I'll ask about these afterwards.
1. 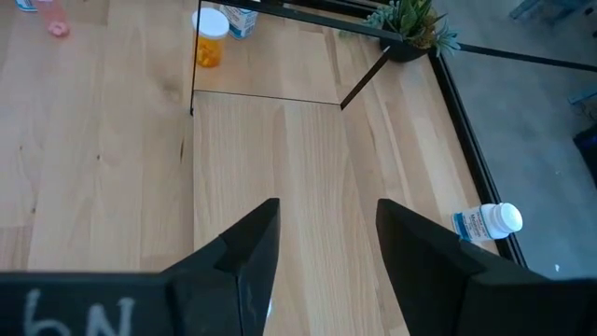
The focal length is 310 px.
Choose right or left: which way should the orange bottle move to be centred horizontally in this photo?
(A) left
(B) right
B
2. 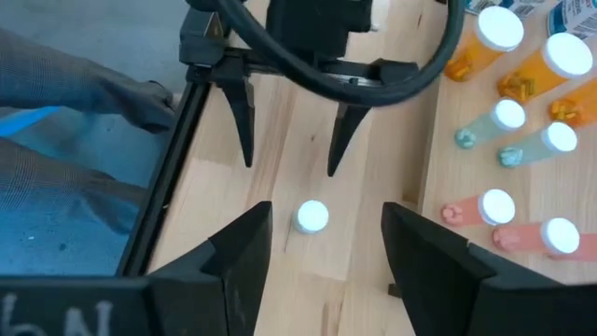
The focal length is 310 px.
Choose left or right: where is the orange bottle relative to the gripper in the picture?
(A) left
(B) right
B
